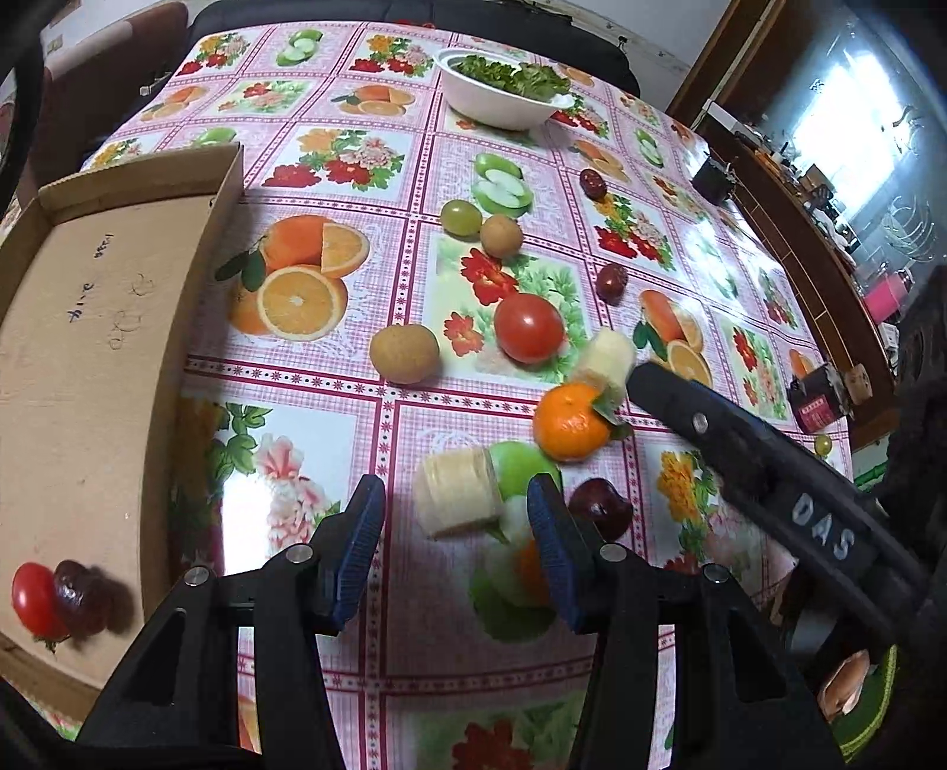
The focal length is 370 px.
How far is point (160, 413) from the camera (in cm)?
9.7
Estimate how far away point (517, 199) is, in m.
0.242
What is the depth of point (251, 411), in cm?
13.6
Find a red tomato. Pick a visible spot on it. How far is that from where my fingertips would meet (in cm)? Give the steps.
Where the fingertips would meet: pixel (455, 483), depth ≈ 13.1 cm
Red tomato: pixel (527, 324), depth ≈ 16.0 cm
Ahead = object depth - fingertip depth = 16.0 - 13.1 = 2.9 cm
Right of the fingertips ≈ 3.3 cm
Down from the fingertips ≈ -6.3 cm
Total distance = sqrt(ahead^2 + right^2 + down^2) = sqrt(2.9^2 + 3.3^2 + (-6.3)^2) = 7.7 cm
